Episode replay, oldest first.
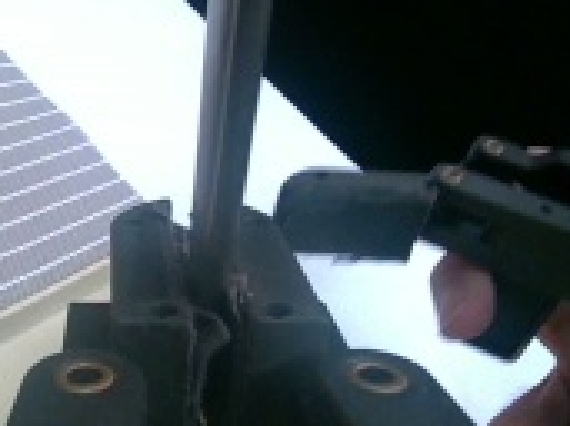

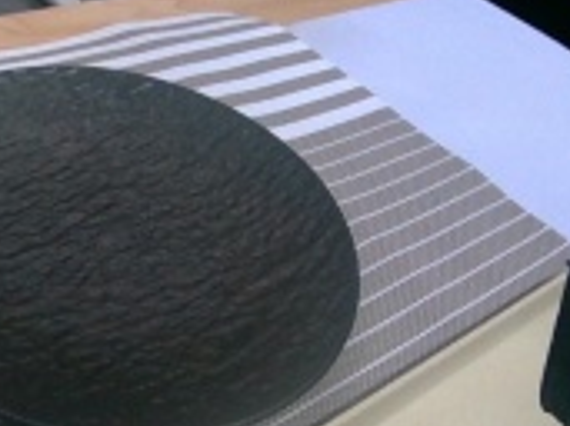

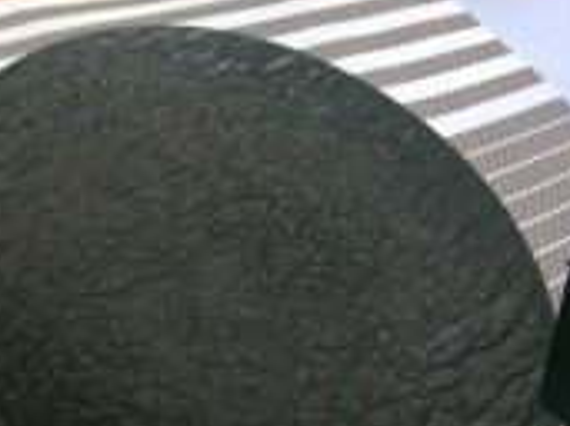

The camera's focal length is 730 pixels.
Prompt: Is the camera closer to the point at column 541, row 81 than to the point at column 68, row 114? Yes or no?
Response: no

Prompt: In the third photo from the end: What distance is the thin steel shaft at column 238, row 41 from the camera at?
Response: roughly 7.7 cm

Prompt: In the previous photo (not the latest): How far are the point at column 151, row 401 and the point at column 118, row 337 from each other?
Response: roughly 3.3 cm

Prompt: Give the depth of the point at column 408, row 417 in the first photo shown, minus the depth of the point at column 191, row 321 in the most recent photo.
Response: -15.1 cm

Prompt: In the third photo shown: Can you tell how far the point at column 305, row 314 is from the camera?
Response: roughly 24.0 cm

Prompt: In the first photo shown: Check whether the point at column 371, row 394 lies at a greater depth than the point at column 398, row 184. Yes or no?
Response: no

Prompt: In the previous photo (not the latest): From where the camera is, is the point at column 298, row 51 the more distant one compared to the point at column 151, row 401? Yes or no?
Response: yes

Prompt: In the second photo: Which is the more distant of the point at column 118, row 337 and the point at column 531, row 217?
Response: the point at column 531, row 217

